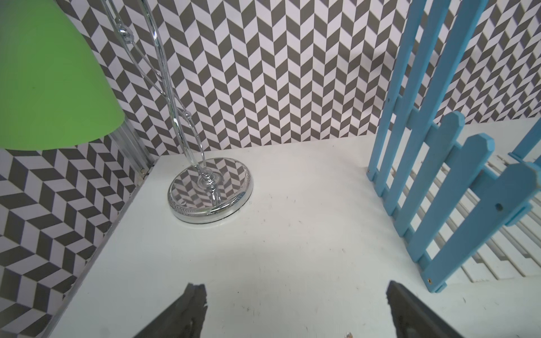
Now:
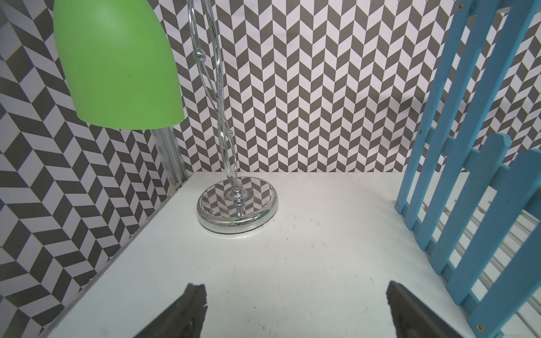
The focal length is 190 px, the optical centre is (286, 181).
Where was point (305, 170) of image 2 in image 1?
[279, 141]
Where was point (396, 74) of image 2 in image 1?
[366, 26]
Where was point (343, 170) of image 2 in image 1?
[318, 137]
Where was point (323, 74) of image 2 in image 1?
[286, 32]
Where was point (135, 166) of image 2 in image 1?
[87, 161]
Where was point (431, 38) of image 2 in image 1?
out of view
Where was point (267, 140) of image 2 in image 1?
[234, 114]
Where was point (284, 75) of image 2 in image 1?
[241, 35]
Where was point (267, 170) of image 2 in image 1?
[239, 145]
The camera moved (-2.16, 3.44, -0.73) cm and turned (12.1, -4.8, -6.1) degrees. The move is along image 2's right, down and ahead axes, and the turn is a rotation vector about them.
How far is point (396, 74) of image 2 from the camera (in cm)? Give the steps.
Match in image 1: (366, 26)
Lens distortion: small, but non-square pixels can throw off triangulation
Estimated depth ≈ 38.9 cm
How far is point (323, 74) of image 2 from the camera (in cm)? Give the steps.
Match in image 1: (286, 32)
Lens distortion: small, but non-square pixels can throw off triangulation
Estimated depth ≈ 38.7 cm
